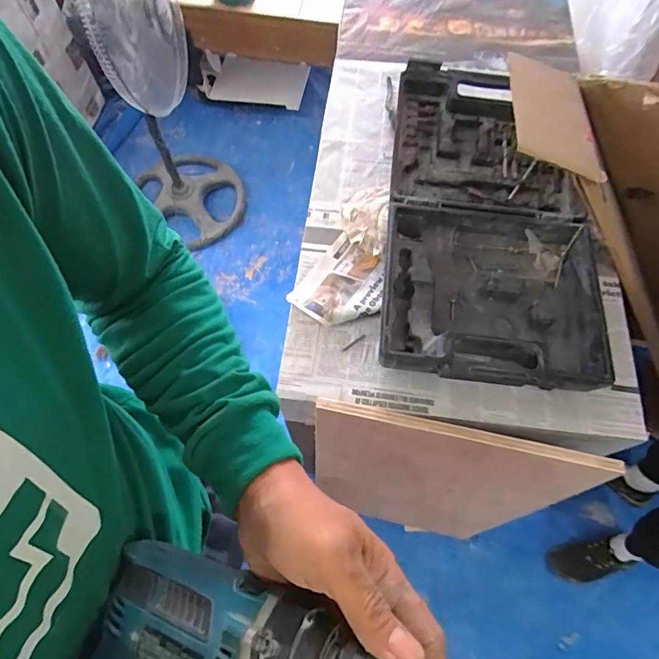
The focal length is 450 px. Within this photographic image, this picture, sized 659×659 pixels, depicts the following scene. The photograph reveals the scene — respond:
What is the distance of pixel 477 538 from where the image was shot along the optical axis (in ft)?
4.437

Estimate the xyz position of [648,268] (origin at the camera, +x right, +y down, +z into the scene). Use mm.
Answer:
(729, -140, 1038)

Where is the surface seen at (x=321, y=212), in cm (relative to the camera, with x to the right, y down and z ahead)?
(-1.4, -22.0, 85.4)

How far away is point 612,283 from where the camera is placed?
2.635 feet

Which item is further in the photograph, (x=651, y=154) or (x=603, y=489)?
(x=603, y=489)

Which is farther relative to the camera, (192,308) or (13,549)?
(192,308)

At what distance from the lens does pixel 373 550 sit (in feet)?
0.890

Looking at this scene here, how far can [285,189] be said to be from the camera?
6.332 ft

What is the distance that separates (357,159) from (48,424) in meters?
0.815

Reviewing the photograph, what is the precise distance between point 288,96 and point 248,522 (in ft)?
6.383

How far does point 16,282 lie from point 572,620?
1.566m

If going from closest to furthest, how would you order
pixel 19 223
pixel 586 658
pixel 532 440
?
1. pixel 19 223
2. pixel 532 440
3. pixel 586 658

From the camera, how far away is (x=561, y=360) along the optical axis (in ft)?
2.402

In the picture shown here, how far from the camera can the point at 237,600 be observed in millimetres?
276

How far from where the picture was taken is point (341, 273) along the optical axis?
0.802 metres

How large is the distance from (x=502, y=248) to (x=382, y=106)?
0.421 m

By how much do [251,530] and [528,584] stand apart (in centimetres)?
133.0

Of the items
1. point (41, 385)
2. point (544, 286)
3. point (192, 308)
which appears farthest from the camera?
point (544, 286)

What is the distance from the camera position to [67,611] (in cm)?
28.1

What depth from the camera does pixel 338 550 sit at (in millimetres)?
251

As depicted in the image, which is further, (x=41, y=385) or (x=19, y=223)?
(x=41, y=385)

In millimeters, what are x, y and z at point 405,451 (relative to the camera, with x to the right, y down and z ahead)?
(129, 207, 768)

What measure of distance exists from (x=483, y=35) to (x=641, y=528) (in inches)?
49.44
